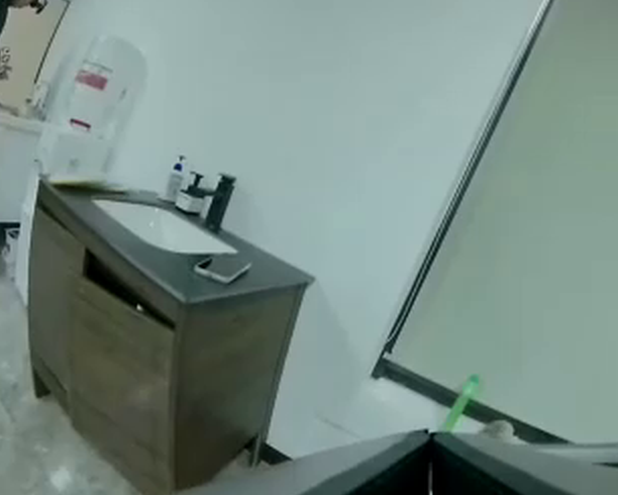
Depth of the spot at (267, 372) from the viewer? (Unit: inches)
Estimated at 37.8 in.

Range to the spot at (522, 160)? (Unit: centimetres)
About 85.0 cm from the camera.

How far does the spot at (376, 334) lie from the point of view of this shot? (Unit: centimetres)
Estimated at 89.3 cm.

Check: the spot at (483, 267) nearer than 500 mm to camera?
nope

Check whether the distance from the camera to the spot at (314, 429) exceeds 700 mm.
yep

